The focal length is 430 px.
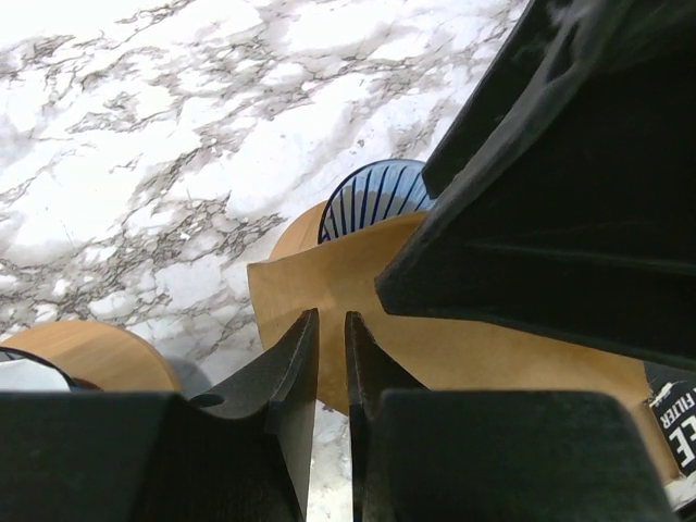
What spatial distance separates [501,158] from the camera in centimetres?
7.7

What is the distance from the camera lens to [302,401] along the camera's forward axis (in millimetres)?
103

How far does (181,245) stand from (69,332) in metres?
0.166

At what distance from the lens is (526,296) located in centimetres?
10.1

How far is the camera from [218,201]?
0.390 metres

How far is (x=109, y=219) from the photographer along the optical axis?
380mm

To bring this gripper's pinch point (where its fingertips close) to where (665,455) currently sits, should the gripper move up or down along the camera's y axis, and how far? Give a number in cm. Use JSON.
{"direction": "down", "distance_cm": 12.7}

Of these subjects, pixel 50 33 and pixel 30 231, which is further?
pixel 50 33

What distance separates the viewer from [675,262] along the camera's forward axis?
0.239 feet

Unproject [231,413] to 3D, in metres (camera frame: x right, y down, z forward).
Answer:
(-0.018, 0.022, 0.064)

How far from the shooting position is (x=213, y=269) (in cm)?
37.8

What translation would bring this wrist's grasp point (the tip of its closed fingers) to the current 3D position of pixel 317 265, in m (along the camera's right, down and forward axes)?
(-0.008, -0.019, 0.028)

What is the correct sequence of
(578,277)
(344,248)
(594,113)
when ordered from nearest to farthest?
1. (594,113)
2. (578,277)
3. (344,248)

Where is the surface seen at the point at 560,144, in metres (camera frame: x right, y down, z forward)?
(0.037, -0.022, 0.076)

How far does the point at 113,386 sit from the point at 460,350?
176mm

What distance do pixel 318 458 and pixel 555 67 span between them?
1.150ft

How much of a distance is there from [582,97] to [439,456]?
6.4cm

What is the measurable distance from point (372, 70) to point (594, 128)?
39.6cm

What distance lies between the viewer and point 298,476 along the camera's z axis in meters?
0.095

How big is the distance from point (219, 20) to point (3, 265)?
0.306 meters

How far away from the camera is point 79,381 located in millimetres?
219

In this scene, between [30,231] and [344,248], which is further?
[30,231]

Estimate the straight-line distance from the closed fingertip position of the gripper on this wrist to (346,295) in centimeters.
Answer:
3.1

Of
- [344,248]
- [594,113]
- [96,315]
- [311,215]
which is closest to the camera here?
[594,113]

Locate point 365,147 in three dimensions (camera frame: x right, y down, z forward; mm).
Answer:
(14, -114, 410)

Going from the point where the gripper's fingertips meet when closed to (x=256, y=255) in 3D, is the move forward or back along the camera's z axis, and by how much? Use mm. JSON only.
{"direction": "forward", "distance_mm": 234}

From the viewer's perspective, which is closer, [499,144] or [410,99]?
[499,144]
